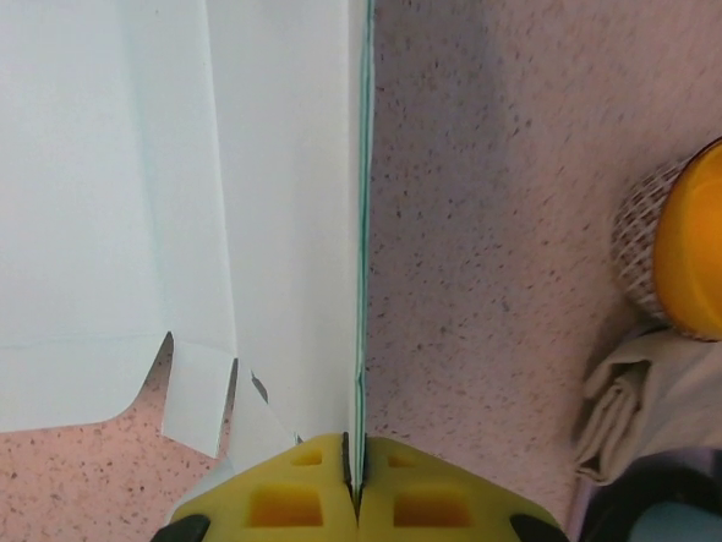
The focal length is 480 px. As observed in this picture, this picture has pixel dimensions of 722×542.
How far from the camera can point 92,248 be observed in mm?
201

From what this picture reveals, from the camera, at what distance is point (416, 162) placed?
26.1cm

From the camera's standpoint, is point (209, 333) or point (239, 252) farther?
point (209, 333)

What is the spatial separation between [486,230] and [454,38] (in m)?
0.106

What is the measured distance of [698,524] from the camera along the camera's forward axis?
1.068ft

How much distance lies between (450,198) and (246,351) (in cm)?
14.5

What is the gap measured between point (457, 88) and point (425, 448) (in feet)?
0.688

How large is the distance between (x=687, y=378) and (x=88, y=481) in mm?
339

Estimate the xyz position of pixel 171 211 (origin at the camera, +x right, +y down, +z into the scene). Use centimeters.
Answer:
(-8.0, -2.5, 20.2)

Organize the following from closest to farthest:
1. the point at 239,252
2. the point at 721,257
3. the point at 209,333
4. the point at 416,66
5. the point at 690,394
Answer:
the point at 239,252
the point at 209,333
the point at 416,66
the point at 721,257
the point at 690,394

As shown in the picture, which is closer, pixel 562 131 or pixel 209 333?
pixel 209 333

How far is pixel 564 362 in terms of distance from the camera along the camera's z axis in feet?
1.041

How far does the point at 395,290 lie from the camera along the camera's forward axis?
268 millimetres

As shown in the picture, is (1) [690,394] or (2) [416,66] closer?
(2) [416,66]

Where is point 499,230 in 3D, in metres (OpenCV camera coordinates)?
(0.082, -0.024, 0.285)

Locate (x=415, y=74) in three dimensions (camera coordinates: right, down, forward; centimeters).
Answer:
(2.8, -10.3, 25.4)

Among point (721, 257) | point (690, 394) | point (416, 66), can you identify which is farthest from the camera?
point (690, 394)

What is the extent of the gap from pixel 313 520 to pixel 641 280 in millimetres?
250

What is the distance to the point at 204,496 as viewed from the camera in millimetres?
66

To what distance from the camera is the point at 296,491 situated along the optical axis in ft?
0.226

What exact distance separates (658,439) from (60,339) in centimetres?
37.2

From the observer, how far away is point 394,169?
0.258 m

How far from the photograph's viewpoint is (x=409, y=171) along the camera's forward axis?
26.1 centimetres
